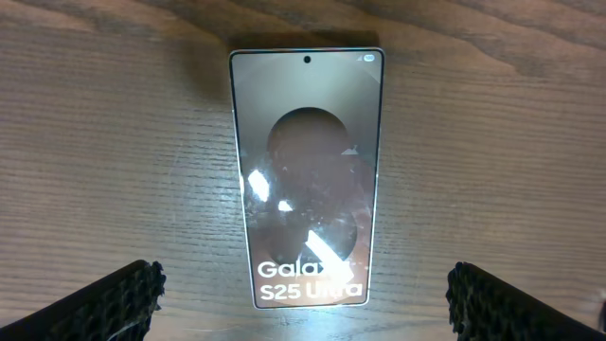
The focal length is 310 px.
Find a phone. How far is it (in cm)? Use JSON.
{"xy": [306, 91], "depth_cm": 15.3}
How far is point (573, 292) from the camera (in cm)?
23.1
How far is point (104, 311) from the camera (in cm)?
7.4
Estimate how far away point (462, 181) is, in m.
0.19
